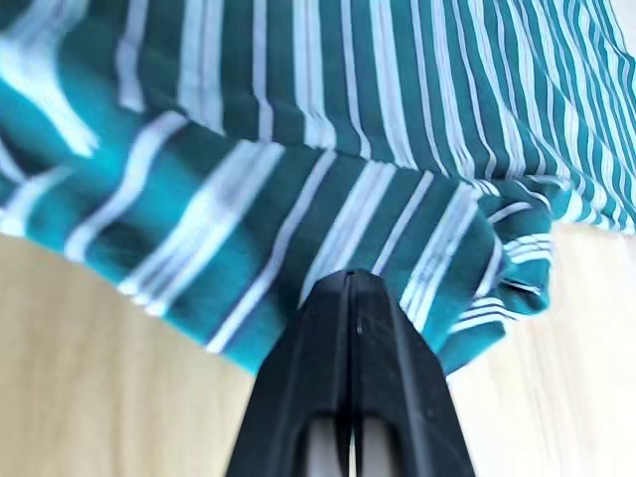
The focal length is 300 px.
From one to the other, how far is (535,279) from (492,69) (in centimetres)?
13.4

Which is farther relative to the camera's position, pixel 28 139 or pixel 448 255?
pixel 448 255

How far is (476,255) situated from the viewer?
0.429 feet

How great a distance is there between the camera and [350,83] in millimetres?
139

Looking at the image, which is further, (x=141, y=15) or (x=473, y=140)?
(x=473, y=140)

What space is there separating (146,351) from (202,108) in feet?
0.276

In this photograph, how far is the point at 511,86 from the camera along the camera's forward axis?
0.197 m

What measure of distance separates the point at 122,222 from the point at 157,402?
0.057m

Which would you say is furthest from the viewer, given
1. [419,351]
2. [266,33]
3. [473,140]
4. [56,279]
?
[473,140]

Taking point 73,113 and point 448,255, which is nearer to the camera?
point 73,113

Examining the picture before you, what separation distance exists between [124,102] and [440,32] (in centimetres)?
17.5

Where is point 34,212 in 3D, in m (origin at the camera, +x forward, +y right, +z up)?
(0.092, -0.089, 0.013)

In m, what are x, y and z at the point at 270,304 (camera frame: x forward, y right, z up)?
(0.099, -0.018, -0.016)

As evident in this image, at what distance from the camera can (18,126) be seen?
9.1 centimetres

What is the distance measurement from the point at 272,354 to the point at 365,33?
0.528ft

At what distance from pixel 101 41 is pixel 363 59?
0.107 metres

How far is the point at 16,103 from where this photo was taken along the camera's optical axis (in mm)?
90

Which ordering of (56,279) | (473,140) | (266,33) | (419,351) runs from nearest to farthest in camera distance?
(419,351)
(56,279)
(266,33)
(473,140)

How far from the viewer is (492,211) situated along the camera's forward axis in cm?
15.4

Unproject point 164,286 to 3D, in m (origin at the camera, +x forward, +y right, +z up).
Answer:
(0.096, -0.051, -0.010)

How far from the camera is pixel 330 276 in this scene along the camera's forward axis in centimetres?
8.1

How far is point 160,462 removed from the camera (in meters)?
0.092

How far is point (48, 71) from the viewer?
8.9 centimetres
